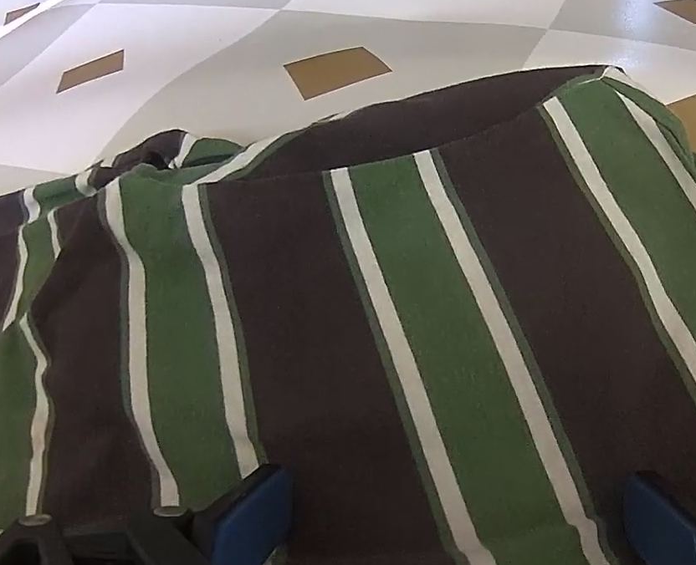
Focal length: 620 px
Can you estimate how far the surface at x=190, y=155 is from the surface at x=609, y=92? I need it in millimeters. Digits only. 151
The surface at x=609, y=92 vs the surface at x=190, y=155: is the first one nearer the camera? yes
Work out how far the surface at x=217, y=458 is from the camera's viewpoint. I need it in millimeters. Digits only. 163
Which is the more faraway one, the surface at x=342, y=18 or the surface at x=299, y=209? surface at x=342, y=18
